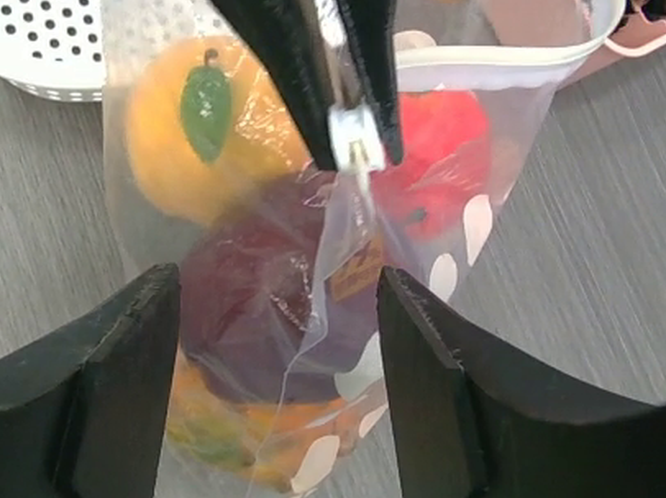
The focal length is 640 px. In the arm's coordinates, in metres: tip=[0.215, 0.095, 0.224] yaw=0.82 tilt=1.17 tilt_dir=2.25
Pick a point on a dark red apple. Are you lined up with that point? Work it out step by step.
Dark red apple: pixel (246, 276)
Where the gripper would land if it went straight down: (220, 313)
Error right in the picture ~ 0.007 m
Error up in the picture ~ 0.012 m
Picture right, in the arm's axes = (cos(yaw), sin(yaw)) = (cos(0.82), sin(0.82)) = (0.682, 0.731)
Picture up, in the arm's axes = (-sin(yaw), cos(yaw)) = (-0.731, 0.682)
Move = error right * picture right + error up * picture up = 0.007 * (0.682, 0.731) + 0.012 * (-0.731, 0.682) = (-0.004, 0.013) m
Target = tip + move = (0.215, 0.095) + (-0.004, 0.013) = (0.211, 0.108) m
Length of the move = sqrt((-0.004)**2 + 0.013**2) = 0.014 m
Lined up (within 0.02 m)? 0.014 < 0.02, so yes
